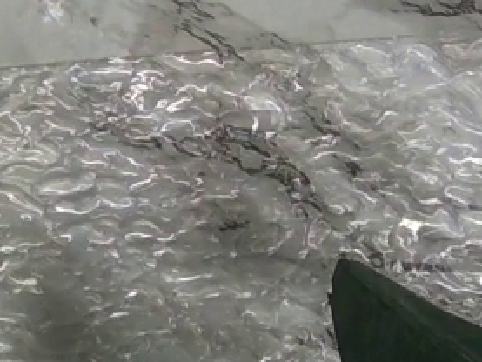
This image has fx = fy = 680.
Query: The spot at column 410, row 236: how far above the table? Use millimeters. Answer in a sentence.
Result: It's 0mm up.
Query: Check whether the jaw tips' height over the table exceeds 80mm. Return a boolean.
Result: False
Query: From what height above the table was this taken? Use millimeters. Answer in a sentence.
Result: It's 189mm up.
